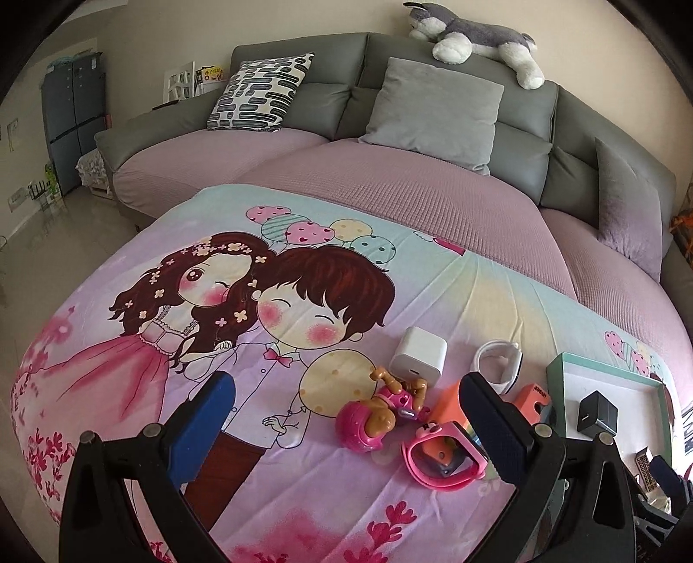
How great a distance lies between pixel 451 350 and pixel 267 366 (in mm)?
173

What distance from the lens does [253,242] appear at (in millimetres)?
319

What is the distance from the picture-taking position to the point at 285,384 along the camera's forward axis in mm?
211

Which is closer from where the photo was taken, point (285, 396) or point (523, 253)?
point (285, 396)

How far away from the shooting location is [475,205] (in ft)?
1.612

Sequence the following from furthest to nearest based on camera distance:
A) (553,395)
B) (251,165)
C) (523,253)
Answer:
(251,165), (523,253), (553,395)

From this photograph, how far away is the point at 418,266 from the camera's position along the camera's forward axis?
32.1 centimetres

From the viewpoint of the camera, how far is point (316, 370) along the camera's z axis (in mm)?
223

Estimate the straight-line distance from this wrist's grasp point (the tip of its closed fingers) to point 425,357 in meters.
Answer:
0.097

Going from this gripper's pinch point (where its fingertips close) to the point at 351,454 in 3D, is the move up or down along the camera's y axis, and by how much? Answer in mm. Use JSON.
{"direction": "down", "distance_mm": 82}

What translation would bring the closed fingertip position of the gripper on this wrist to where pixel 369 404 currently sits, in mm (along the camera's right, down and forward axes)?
(17, 38, 42)

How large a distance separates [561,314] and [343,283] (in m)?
0.314

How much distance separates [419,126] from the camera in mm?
640

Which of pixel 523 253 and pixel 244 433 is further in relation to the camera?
pixel 523 253

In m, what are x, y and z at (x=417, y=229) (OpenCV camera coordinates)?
(0.118, -0.112, 0.413)

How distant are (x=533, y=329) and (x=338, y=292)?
0.242 metres

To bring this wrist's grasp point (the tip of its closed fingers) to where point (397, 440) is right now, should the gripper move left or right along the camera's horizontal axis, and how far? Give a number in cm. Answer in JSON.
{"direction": "right", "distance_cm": 4.1}

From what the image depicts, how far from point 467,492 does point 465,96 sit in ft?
3.077

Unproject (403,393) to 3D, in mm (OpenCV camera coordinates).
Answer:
(45, 73, 192)

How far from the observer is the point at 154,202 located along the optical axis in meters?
0.663

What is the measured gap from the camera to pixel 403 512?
14.3cm

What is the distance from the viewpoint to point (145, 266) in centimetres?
27.4

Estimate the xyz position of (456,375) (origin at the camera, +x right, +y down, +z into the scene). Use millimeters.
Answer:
(103, 72, 226)

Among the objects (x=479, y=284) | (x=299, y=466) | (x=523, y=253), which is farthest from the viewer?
(x=523, y=253)

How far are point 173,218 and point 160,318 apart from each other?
0.706 ft

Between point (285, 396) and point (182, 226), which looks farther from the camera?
point (182, 226)

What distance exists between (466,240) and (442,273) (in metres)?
0.139
